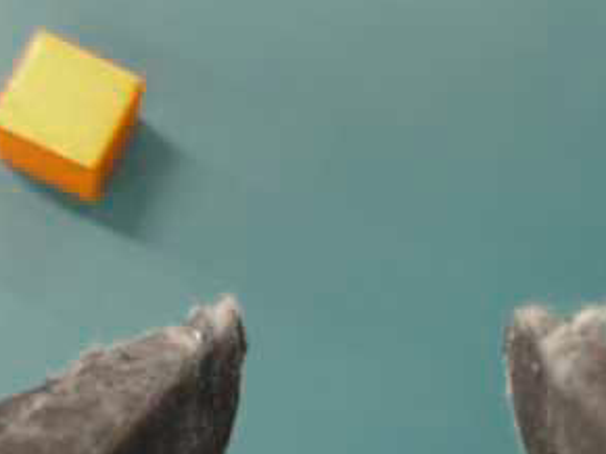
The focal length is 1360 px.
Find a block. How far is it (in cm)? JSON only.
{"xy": [65, 114], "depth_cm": 30.0}
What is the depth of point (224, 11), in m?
0.340
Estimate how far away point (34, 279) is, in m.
0.313
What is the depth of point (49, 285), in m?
0.313
